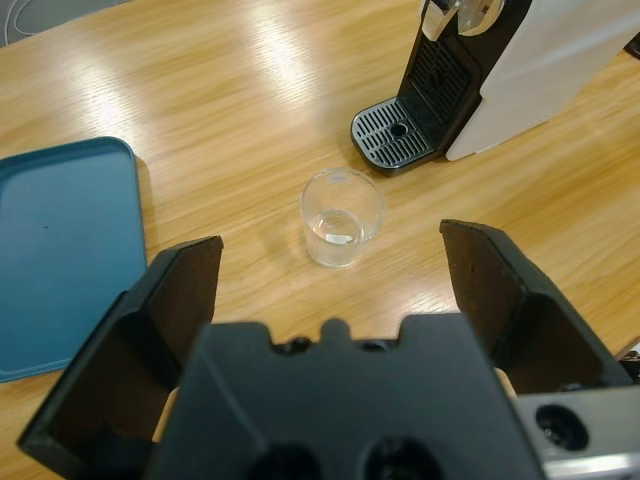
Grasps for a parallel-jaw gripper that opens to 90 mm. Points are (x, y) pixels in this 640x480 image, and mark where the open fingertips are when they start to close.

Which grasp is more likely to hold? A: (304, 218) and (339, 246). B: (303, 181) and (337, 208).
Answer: B

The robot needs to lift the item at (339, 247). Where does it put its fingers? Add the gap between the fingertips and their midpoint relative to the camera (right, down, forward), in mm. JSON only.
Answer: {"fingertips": [[297, 226], [384, 196]], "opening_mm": 90, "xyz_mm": [15, -46, 280]}

